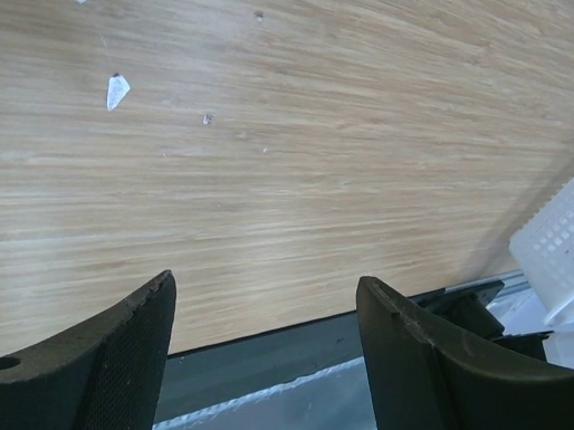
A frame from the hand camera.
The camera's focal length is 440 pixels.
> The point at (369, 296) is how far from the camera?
130 mm.
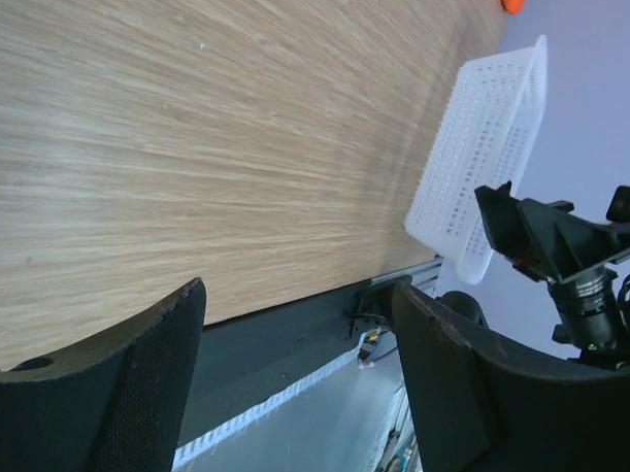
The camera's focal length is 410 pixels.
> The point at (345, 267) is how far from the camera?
500 mm.
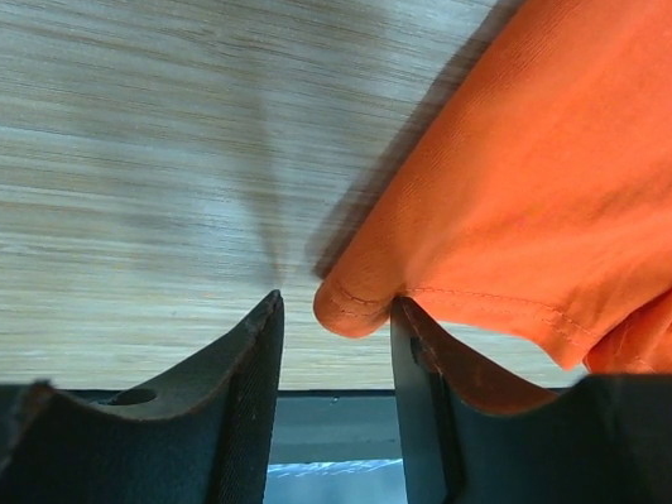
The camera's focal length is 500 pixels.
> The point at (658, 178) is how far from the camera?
122 mm.
